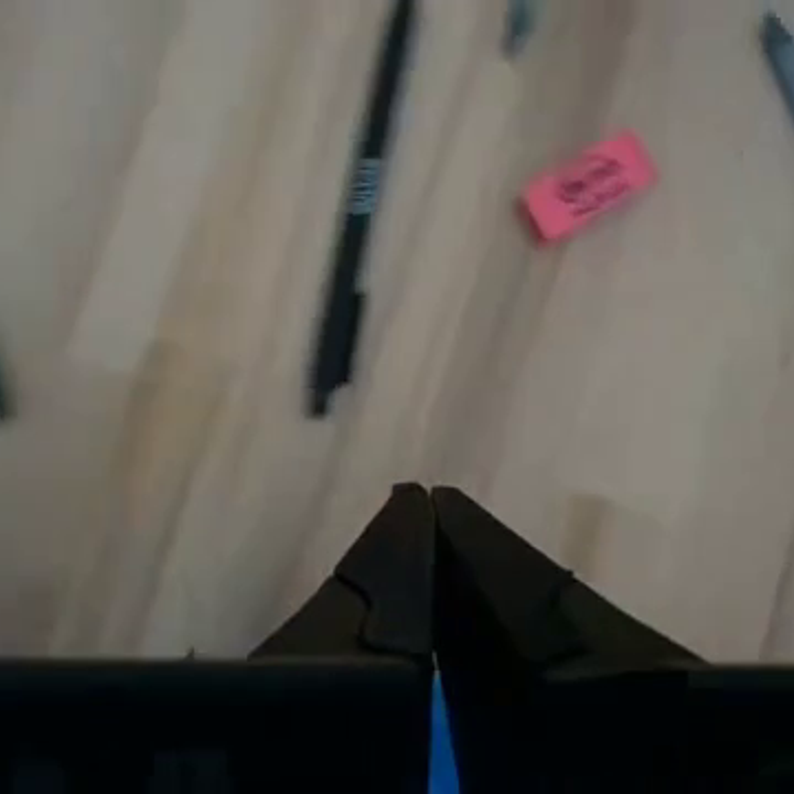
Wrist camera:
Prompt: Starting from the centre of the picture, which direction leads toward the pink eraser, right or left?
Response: right

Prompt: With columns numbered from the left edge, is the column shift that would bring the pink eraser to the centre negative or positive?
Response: negative

